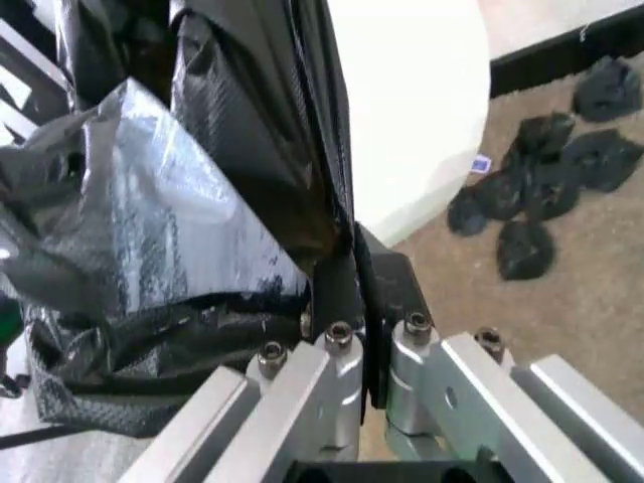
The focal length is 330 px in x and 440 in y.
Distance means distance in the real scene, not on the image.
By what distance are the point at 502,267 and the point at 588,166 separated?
0.443ft

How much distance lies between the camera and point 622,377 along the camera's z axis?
1.020 feet

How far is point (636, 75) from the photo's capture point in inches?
15.33

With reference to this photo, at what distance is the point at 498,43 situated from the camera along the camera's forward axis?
1.482 feet

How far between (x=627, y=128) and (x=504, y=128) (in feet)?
0.444

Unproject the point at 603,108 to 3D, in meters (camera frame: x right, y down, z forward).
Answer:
(0.359, -0.128, 0.402)

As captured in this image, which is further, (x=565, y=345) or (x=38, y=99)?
(x=38, y=99)

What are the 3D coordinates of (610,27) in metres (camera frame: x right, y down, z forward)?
(0.360, -0.199, 0.394)

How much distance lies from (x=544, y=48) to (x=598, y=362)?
1.015 ft

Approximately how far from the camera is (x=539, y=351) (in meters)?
0.363

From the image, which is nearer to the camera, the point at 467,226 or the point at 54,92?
the point at 467,226

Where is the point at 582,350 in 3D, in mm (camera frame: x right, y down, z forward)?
(280, 85, 339)

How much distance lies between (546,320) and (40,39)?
1326 millimetres

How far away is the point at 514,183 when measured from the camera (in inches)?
17.37

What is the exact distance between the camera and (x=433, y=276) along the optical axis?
470 millimetres

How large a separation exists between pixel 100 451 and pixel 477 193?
95.8 cm

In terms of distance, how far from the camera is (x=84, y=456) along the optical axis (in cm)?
84.8

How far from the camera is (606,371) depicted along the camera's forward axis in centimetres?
32.0

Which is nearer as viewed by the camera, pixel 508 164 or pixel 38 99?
pixel 508 164

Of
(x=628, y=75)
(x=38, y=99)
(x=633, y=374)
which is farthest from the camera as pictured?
(x=38, y=99)

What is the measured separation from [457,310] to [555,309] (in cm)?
10.9

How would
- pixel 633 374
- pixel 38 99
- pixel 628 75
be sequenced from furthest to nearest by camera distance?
pixel 38 99 > pixel 628 75 > pixel 633 374

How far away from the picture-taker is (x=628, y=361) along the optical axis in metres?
0.313
